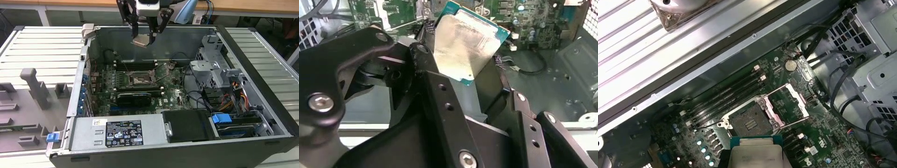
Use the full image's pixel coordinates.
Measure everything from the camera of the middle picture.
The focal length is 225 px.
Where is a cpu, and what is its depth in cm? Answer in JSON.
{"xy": [468, 39], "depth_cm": 14.2}
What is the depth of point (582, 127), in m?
0.224
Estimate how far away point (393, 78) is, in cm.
10.8
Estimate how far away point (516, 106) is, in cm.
10.8
